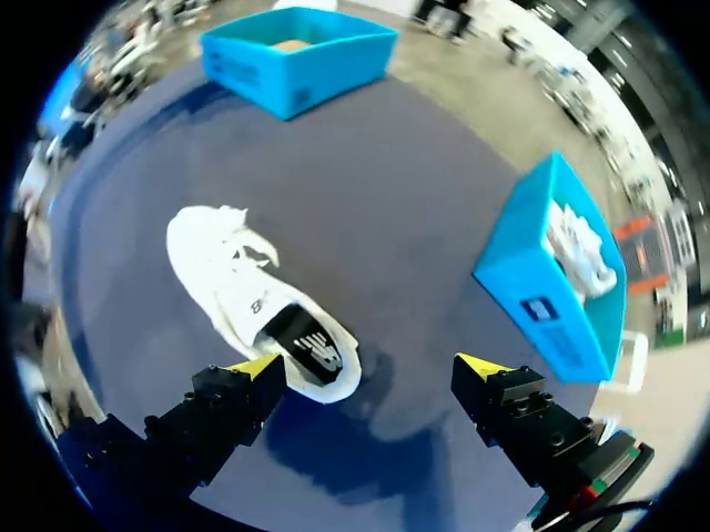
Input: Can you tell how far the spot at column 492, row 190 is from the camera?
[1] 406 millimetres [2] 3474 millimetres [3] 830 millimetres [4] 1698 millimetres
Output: 1
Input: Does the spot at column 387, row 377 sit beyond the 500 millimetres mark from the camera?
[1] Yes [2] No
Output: 2
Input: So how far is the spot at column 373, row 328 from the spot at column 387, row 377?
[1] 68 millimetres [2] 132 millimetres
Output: 1
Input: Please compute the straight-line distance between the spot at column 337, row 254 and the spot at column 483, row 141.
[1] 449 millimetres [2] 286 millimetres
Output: 1
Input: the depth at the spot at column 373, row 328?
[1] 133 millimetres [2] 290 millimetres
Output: 2
